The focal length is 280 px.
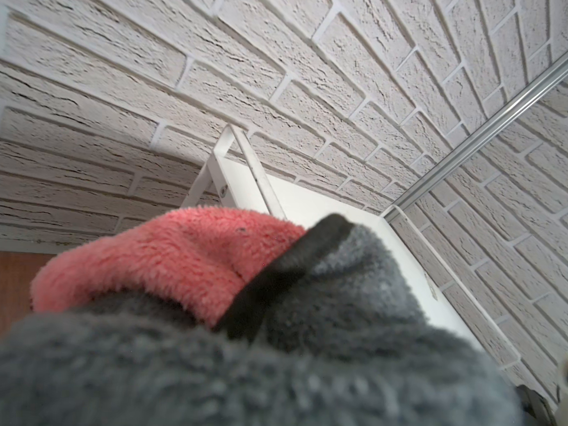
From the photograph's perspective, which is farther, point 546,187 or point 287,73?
point 546,187

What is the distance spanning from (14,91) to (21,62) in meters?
0.03

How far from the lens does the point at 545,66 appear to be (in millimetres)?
686

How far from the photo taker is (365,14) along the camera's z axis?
16.55 inches

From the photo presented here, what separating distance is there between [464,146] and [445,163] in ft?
0.18

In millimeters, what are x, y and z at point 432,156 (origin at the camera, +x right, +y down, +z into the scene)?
(381, -134, 779)

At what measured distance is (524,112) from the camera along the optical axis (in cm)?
73.4

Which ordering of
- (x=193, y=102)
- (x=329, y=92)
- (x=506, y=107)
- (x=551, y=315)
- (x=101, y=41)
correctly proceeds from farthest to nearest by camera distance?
(x=506, y=107)
(x=551, y=315)
(x=329, y=92)
(x=193, y=102)
(x=101, y=41)

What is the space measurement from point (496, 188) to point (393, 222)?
0.804 feet

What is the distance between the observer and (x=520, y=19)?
0.55m

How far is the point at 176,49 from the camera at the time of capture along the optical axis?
1.088 ft

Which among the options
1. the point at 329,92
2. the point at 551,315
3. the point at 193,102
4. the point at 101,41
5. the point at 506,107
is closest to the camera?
the point at 101,41

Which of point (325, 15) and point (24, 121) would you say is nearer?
point (24, 121)

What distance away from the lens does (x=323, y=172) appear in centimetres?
62.6

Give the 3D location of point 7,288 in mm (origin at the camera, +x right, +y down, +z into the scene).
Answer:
(-380, 97, 333)

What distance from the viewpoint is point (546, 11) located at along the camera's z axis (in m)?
0.56

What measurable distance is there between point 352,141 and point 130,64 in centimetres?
42.5

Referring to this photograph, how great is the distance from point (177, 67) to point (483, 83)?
62.0 cm

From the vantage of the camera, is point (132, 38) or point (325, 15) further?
point (325, 15)

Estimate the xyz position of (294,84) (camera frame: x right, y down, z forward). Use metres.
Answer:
(0.012, -0.186, 0.447)

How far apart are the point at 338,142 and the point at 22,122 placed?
0.50 m

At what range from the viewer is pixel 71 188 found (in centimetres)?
38.0

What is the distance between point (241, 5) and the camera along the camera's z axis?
0.34 metres
